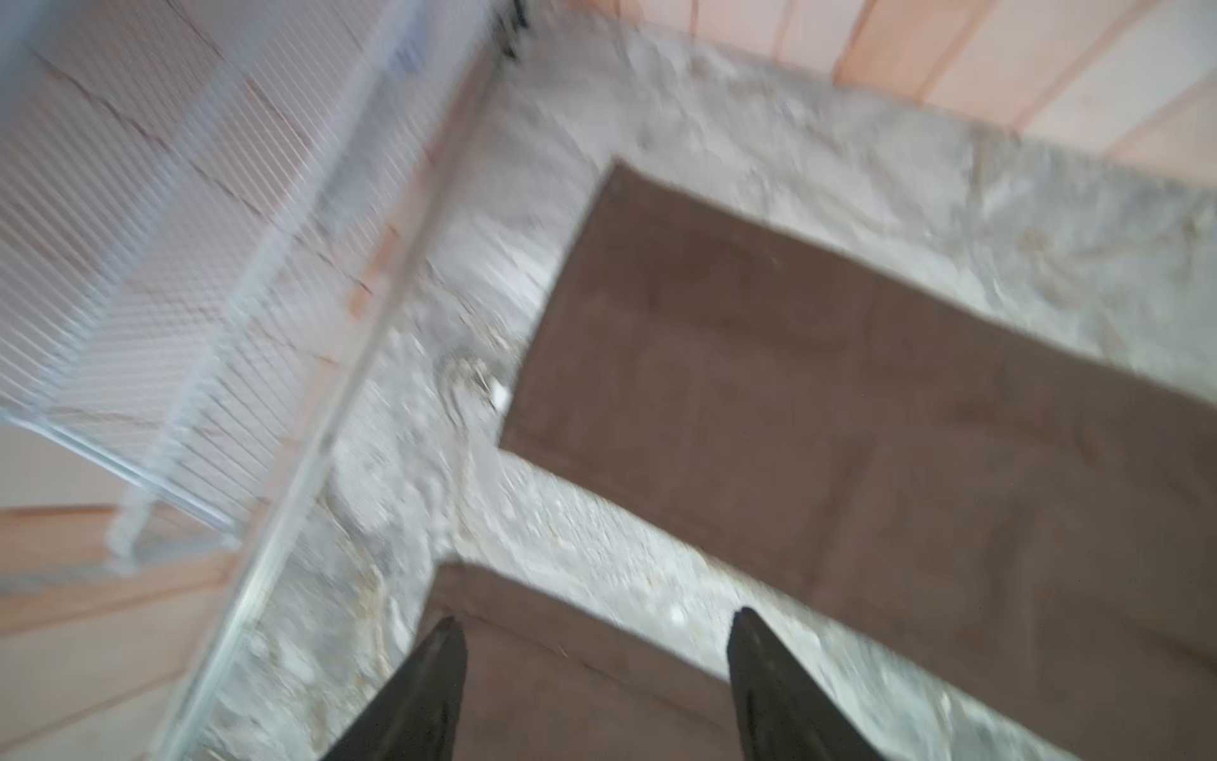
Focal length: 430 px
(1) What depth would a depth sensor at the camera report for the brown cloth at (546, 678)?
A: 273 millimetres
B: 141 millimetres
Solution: A
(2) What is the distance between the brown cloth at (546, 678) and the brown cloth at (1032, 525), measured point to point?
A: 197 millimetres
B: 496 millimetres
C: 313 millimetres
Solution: C
